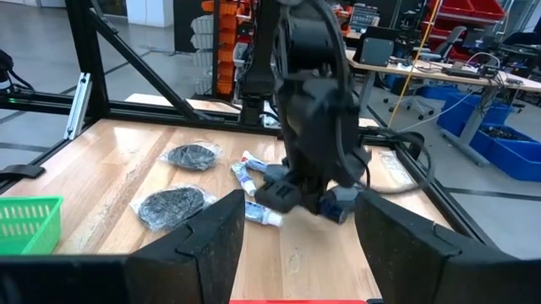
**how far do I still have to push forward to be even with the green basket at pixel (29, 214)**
Looks like 18.3 centimeters.

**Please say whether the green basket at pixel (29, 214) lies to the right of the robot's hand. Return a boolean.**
False

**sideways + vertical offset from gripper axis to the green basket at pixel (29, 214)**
You'd move 30.4 centimeters left and 12.8 centimeters down.

